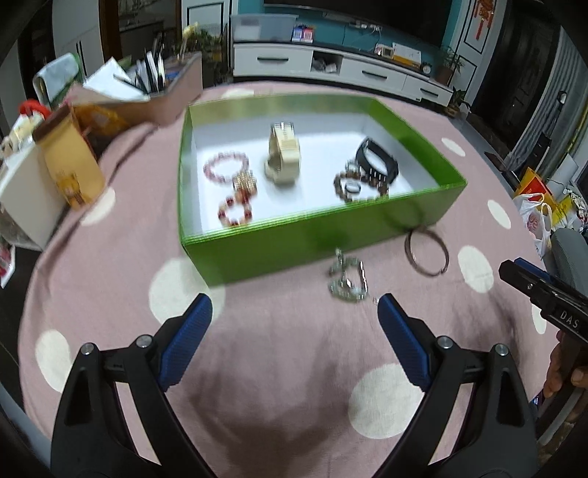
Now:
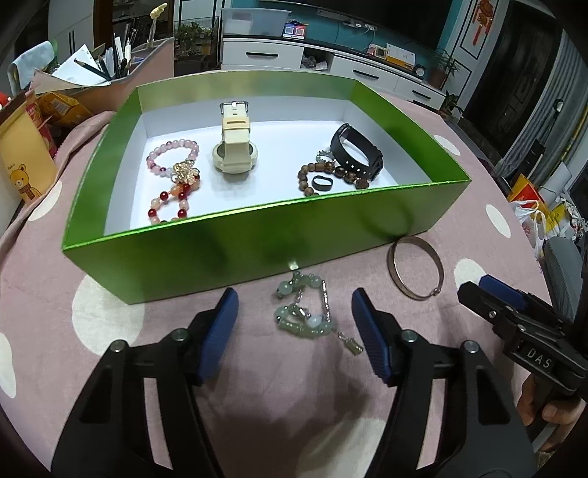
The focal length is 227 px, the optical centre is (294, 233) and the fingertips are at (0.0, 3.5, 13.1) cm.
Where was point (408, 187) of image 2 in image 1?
[418, 194]
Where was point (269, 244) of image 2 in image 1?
[319, 238]
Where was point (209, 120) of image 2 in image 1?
[251, 134]
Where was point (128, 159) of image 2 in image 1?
[192, 170]
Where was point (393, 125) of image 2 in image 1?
[404, 137]
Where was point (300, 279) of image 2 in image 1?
[344, 261]
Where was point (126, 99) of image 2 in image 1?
[183, 117]
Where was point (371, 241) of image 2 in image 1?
[392, 232]
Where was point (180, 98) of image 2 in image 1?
[227, 116]
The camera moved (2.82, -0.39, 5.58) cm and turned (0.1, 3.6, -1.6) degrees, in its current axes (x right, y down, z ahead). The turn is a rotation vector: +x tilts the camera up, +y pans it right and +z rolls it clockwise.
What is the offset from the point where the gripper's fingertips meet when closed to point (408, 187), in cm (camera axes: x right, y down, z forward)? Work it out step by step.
In image 1: (418, 194)
Lens distortion: too large to triangulate
Estimated depth ~ 11.4 cm
Right of the camera ~ 6.4 cm
Down from the camera ~ -2.6 cm
From the fingertips = (right, down, depth) - fingertips = (6.4, -2.6, 11.4) - (0.0, 3.5, 13.1) = (6.4, -6.1, -1.7) cm
Would closing now pinch that exact spot? no
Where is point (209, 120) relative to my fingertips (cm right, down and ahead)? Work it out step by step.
In image 1: (251, 134)
Lens distortion: too large to triangulate
Estimated depth ~ 23.1 cm
Right of the camera ~ -10.0 cm
Down from the camera ~ -13.3 cm
From the fingertips = (right, down, depth) - fingertips = (-10.0, -13.3, 23.1) - (0.0, 3.5, 13.1) = (-10.0, -16.8, 10.0) cm
Would closing now pinch that exact spot? no
